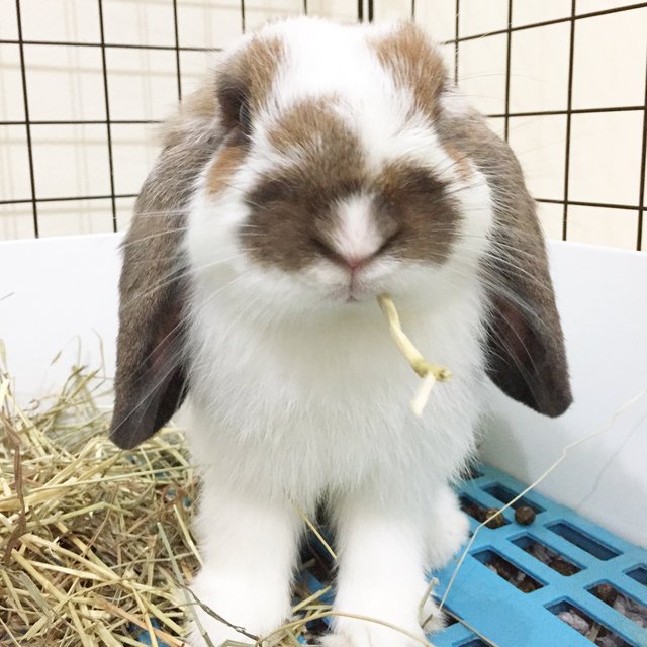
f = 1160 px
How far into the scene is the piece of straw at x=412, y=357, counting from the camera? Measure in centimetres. approximately 35.1 cm
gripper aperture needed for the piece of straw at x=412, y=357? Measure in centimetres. approximately 0.5 cm
